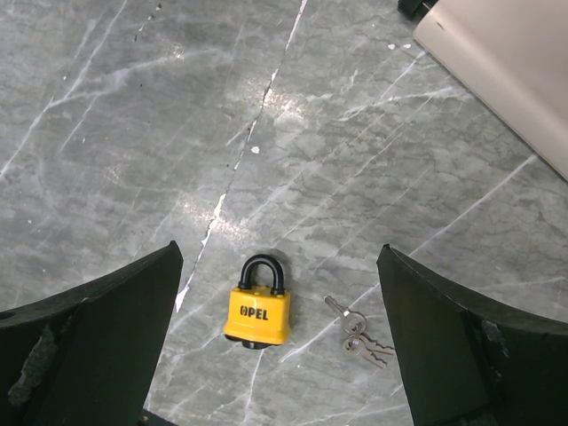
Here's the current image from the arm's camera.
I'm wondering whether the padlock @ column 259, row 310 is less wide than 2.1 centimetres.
no
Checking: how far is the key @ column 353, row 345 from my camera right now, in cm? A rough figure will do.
28 centimetres.
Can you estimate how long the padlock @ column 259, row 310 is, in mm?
Roughly 69 millimetres at its longest.
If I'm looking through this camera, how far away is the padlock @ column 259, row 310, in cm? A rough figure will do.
26 centimetres, roughly.
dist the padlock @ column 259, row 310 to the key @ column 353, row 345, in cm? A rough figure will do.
It's about 8 centimetres.
